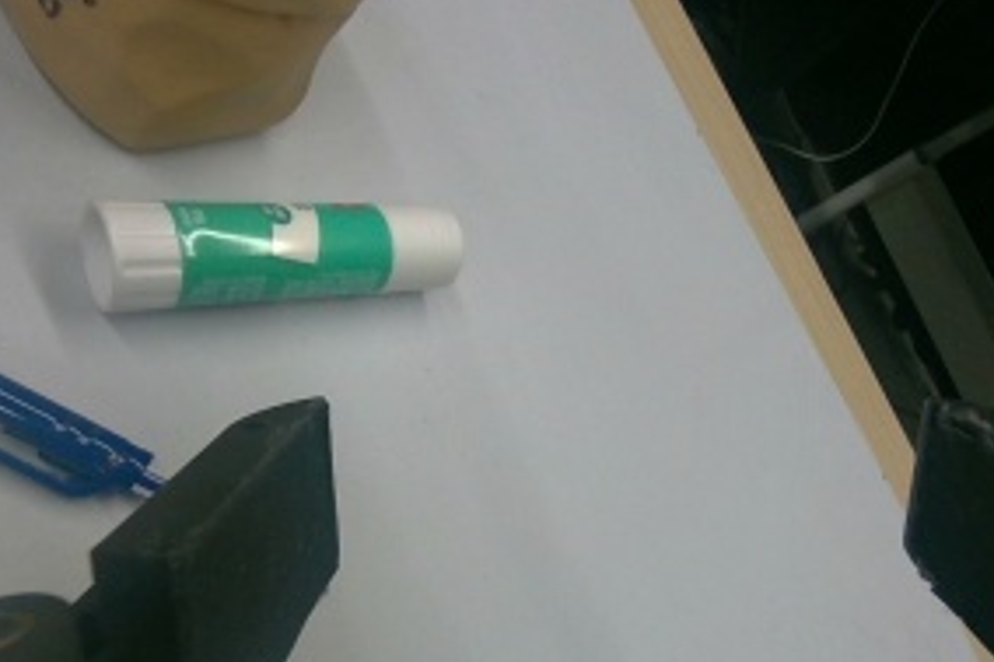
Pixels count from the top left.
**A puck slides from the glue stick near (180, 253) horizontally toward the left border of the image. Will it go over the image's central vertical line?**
No.

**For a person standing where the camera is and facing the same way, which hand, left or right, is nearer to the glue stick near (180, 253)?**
Left.

